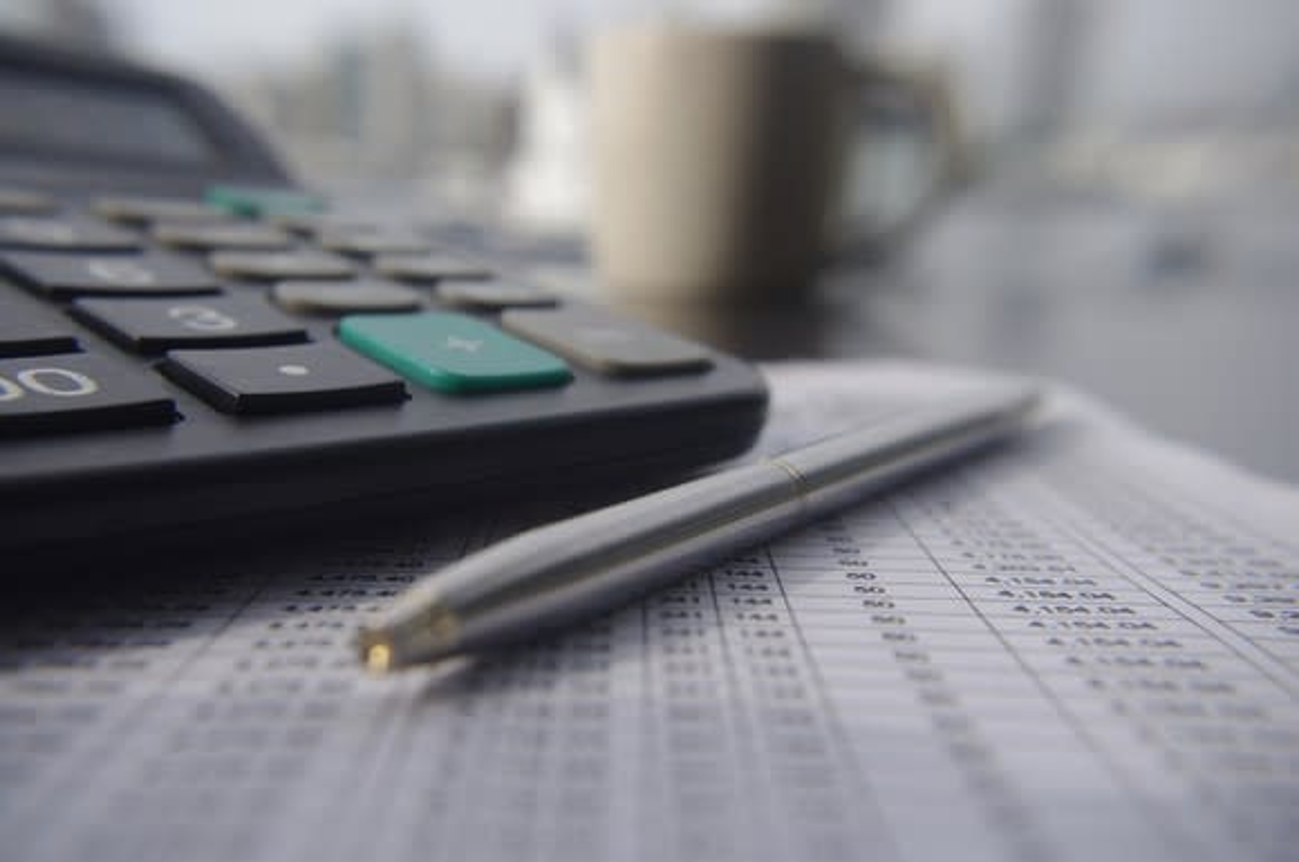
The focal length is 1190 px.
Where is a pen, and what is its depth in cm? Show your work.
Pixel: (673, 536)
Endpoints: (357, 643), (1035, 395)
Size in the image = √((1035 - 357)² + (643 - 395)²) = 722 px
Real size ≈ 8.3 cm
Depth = focal length · real size / size in the image = 1190 · 8.3 / 722 = 13.7 cm
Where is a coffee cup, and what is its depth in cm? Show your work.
Pixel: (722, 155)
Endpoints: (596, 267), (843, 52)
Size in the image = √((843 - 596)² + (267 - 52)²) = 327 px
Real size ≈ 9.5 cm
Depth = focal length · real size / size in the image = 1190 · 9.5 / 327 = 34.6 cm
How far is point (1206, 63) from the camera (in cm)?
58.2
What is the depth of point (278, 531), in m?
0.131
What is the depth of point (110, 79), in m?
0.263
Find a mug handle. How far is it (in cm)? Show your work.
Pixel: (896, 155)
Endpoints: (872, 258), (917, 66)
Size in the image = √((917 - 872)² + (258 - 66)²) = 197 px
Real size ≈ 6.9 cm
Depth = focal length · real size / size in the image = 1190 · 6.9 / 197 = 41.7 cm
